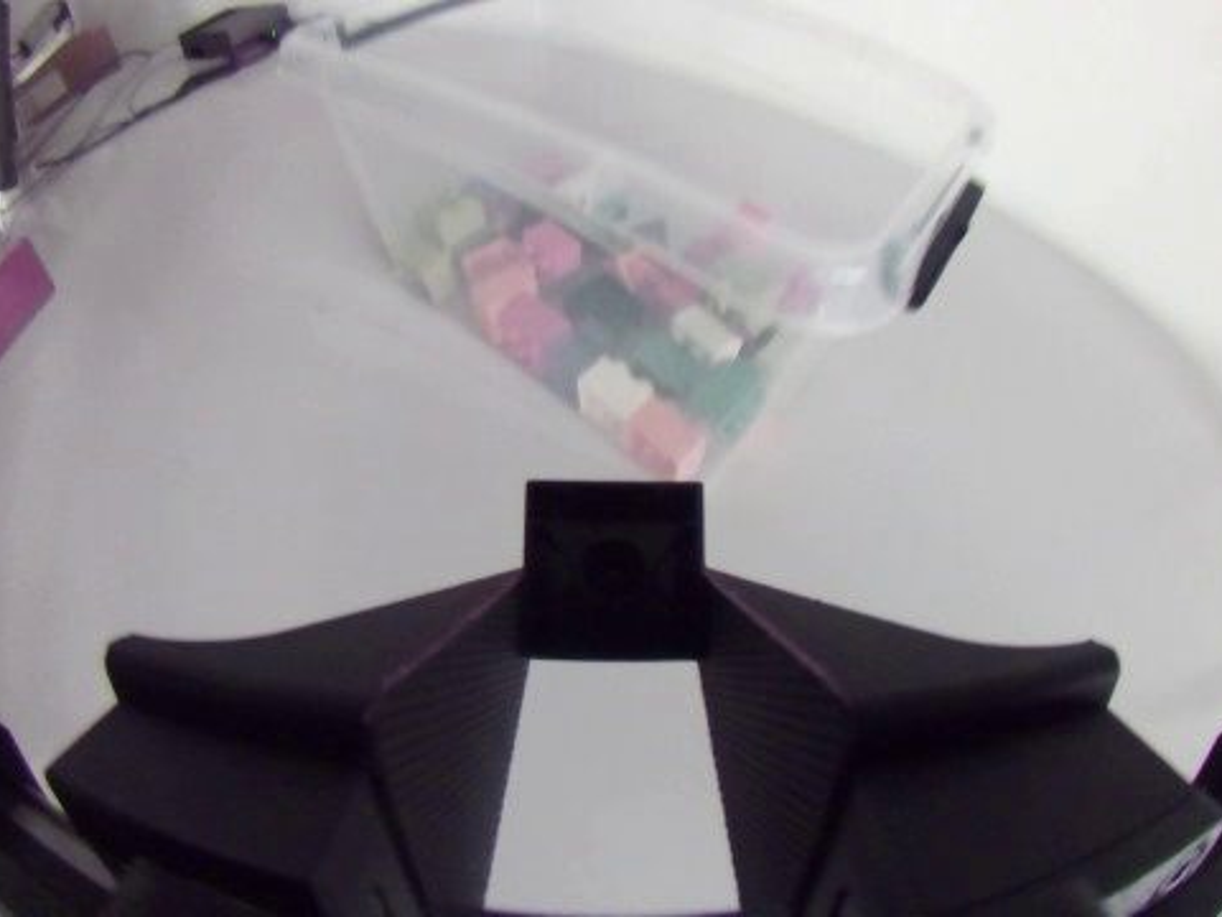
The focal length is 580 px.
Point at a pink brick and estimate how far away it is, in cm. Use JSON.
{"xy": [663, 436], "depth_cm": 25.5}
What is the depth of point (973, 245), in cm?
41.0
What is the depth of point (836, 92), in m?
0.229
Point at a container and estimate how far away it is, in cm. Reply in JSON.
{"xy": [777, 187], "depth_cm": 28.5}
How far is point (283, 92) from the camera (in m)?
0.521
